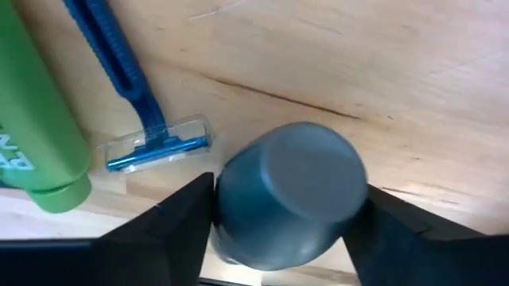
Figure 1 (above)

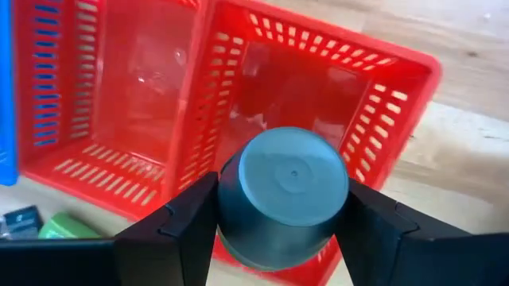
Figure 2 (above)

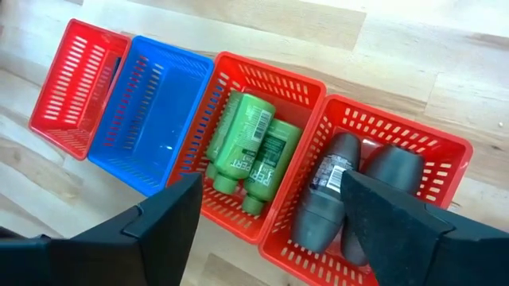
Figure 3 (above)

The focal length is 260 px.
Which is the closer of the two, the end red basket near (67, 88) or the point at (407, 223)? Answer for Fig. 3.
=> the point at (407, 223)
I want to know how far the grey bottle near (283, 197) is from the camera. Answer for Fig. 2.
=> approximately 7.3 cm
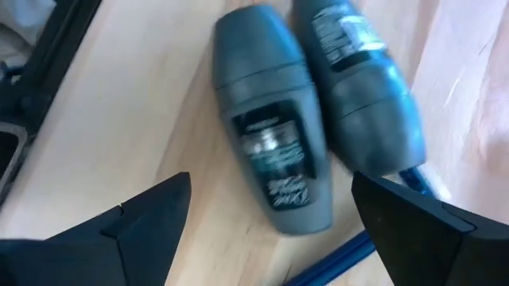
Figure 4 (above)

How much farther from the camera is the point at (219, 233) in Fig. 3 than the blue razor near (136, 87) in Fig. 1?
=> 20.4 cm
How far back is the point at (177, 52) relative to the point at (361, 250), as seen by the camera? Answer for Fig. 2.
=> approximately 11.2 cm
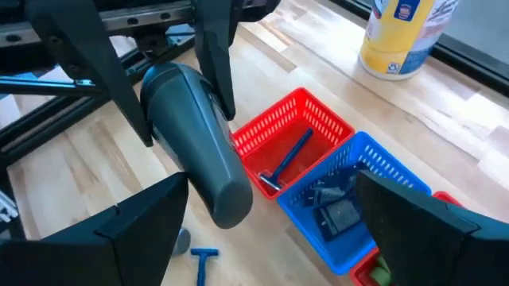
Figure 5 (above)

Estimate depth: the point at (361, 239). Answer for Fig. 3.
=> approximately 9.2 cm
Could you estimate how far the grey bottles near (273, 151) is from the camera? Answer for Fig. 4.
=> approximately 11.3 cm
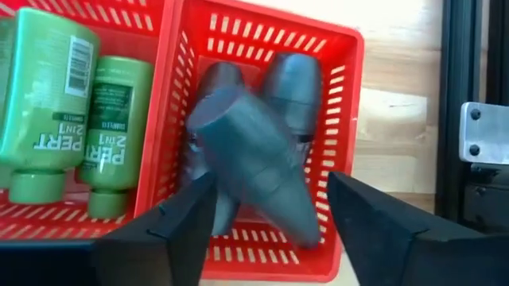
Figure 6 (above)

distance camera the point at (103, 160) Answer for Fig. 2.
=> approximately 20.6 cm
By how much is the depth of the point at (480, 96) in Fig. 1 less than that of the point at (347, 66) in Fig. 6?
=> 6.9 cm
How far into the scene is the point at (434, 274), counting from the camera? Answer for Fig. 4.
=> approximately 6.7 cm
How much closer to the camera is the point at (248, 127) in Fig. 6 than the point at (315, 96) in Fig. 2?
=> 6.8 cm
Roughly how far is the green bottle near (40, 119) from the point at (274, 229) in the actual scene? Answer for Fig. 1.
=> approximately 8.7 cm
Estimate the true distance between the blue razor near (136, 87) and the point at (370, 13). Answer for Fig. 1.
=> approximately 8.2 cm
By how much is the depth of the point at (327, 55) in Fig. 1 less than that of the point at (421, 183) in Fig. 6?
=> 14.5 cm
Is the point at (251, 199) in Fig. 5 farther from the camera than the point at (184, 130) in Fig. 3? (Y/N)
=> N
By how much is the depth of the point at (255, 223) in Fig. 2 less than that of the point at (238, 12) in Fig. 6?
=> 7.4 cm
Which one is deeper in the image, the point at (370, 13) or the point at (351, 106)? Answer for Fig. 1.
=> the point at (351, 106)
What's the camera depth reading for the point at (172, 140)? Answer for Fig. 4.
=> approximately 14.0 cm
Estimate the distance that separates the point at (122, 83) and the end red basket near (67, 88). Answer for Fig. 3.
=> approximately 11.7 cm
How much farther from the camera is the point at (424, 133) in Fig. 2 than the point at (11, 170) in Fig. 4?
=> 5.3 cm
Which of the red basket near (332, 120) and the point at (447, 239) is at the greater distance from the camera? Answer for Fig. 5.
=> the red basket near (332, 120)
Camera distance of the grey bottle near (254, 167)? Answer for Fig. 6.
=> approximately 11.8 cm
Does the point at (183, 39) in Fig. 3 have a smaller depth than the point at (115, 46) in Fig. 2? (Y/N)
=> N
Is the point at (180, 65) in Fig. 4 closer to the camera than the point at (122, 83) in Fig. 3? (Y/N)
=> Y
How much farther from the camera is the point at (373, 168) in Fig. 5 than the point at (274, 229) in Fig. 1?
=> 28.5 cm
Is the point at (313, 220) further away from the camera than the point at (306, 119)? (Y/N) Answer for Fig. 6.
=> N
